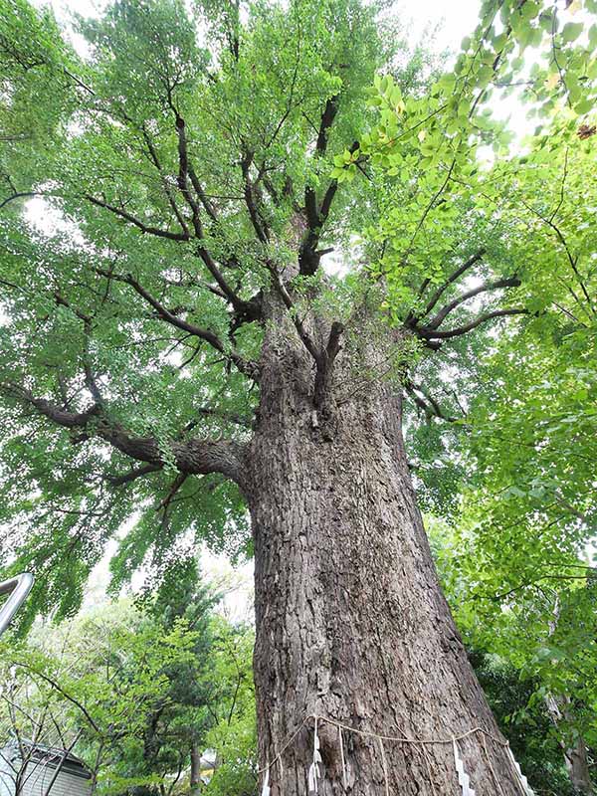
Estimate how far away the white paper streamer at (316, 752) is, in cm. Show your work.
Opposite edges: (317, 717), (311, 795)
Actual size ≈ 26.1 cm
Apparent size = √((317 - 311)² + (795 - 717)²) = 78 px
Focal length ≈ 400 px
Distance from the camera = focal length · actual size / apparent size = 400 · 26.1 / 78 = 133.8 cm
